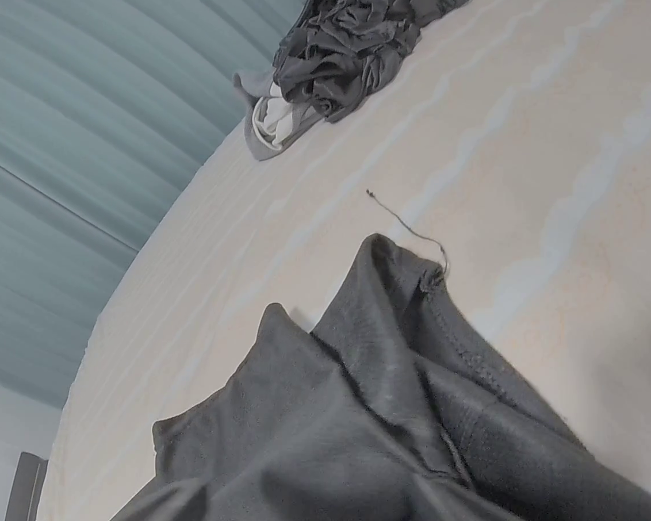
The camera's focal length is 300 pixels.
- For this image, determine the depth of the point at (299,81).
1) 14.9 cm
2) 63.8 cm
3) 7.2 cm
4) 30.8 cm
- 4
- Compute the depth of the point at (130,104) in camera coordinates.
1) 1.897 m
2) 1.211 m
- 2
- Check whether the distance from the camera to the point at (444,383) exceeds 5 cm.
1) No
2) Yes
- 2
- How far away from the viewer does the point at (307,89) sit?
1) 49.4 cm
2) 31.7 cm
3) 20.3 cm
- 2
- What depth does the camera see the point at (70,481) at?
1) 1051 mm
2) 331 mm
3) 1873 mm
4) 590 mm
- 2
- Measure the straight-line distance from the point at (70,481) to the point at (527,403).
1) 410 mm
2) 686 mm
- 2
